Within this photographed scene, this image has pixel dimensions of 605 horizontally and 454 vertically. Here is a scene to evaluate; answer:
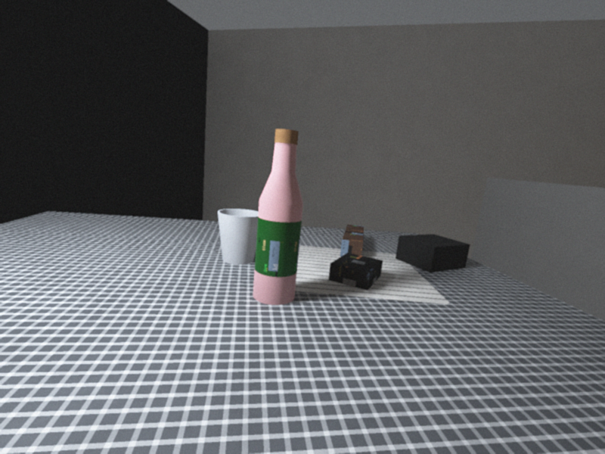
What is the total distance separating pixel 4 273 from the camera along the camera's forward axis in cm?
45.2

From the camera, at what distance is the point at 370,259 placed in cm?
57.9

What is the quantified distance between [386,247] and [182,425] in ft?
2.157

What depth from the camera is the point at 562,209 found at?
796 millimetres

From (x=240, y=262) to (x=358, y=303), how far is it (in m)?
0.231

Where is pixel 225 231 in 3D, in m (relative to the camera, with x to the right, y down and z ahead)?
(-0.136, 0.009, 0.565)

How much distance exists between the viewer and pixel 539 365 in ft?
1.149

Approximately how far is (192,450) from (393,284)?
41.7cm

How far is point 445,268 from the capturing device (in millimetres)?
660

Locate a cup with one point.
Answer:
(238, 234)

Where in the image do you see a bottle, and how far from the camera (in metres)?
[279,225], 0.412 metres

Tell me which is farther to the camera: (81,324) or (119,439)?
(81,324)

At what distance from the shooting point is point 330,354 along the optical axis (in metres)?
0.333

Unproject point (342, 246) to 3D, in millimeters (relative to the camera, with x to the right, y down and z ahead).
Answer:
(85, 42, 688)

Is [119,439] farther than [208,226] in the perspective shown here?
No

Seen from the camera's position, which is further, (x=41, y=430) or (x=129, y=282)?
(x=129, y=282)

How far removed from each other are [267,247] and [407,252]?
0.380 m

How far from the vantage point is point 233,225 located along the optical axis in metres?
0.556

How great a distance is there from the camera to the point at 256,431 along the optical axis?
0.231 m

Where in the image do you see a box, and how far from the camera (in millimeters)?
(432, 252), 631 millimeters
